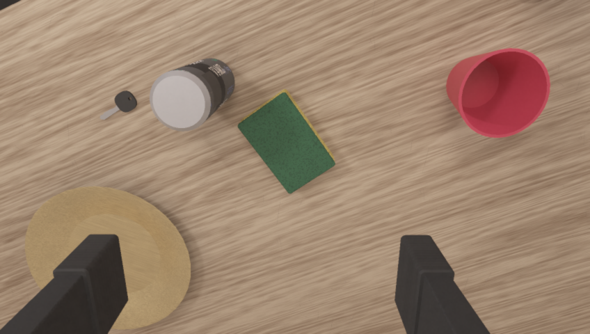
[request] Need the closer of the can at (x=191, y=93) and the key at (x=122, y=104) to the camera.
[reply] the can
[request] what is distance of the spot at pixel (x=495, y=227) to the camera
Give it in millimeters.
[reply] approx. 523 millimeters
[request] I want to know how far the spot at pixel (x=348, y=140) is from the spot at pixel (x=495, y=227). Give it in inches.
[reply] approx. 9.0 inches
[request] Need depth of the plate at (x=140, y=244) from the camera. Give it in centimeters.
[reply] approx. 54.0 centimeters
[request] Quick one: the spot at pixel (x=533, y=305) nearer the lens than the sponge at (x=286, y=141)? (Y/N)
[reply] N
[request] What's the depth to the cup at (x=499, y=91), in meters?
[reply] approx. 0.454 meters
